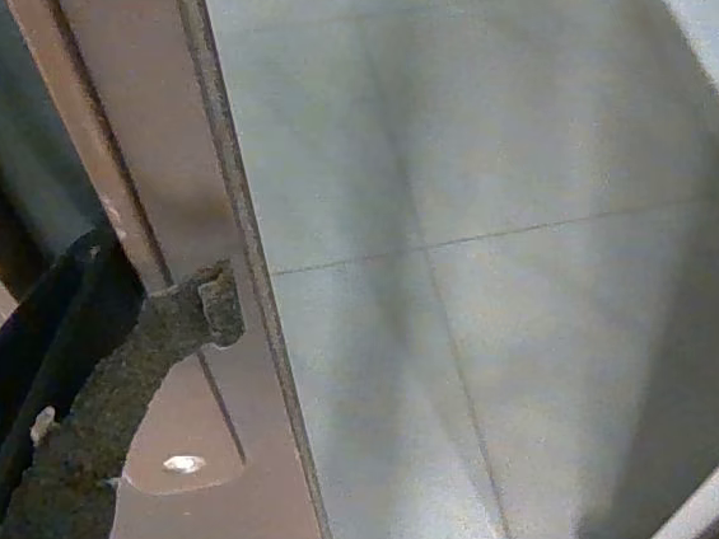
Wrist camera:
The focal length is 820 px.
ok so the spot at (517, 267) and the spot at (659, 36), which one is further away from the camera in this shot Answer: The spot at (659, 36).
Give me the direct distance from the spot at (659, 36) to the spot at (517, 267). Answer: Roughly 483 mm.
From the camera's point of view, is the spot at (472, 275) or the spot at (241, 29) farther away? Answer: The spot at (241, 29).
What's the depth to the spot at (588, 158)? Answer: Roughly 1166 mm.
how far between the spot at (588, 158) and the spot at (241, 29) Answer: Roughly 578 mm.
